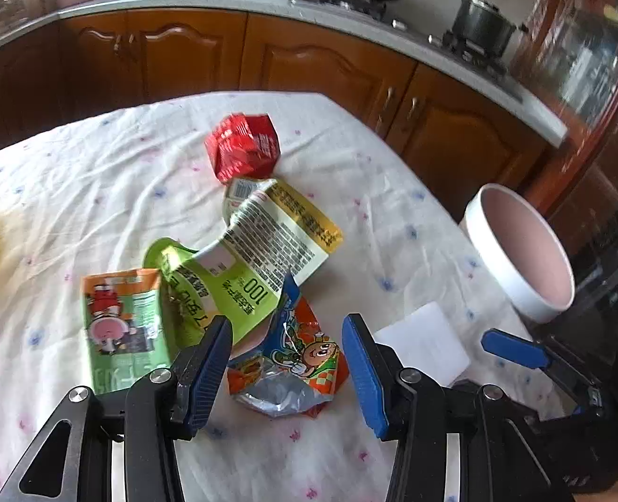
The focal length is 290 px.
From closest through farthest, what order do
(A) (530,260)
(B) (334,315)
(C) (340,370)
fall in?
1. (C) (340,370)
2. (B) (334,315)
3. (A) (530,260)

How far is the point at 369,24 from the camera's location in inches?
21.63

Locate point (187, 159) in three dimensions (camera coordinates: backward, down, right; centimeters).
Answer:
(-26.0, -9.1, -11.9)

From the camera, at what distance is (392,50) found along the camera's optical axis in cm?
57.2

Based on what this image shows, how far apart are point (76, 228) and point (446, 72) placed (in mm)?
777

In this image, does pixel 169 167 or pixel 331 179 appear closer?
pixel 169 167

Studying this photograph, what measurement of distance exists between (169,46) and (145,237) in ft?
2.770

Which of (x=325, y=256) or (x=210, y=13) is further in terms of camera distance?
(x=210, y=13)

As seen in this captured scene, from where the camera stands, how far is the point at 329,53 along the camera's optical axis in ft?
2.041

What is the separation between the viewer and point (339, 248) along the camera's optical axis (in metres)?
0.238

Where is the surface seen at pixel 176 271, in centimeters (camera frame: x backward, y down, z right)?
(-16.0, 1.3, -7.8)

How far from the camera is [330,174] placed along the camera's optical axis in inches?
11.58

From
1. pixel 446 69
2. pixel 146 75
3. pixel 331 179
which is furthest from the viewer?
pixel 146 75

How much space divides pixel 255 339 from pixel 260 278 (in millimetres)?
39

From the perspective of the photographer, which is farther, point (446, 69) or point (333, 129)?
point (446, 69)

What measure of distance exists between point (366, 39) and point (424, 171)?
42.3 centimetres

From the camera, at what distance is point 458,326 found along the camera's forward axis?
0.719 feet

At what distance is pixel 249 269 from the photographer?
0.579ft

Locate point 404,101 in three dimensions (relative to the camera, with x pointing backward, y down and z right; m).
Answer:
(-0.672, -0.393, 0.260)

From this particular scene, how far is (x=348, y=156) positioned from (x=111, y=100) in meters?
1.097

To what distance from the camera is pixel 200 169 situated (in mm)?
256

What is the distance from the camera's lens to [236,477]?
0.122m

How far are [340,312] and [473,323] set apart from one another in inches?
5.10
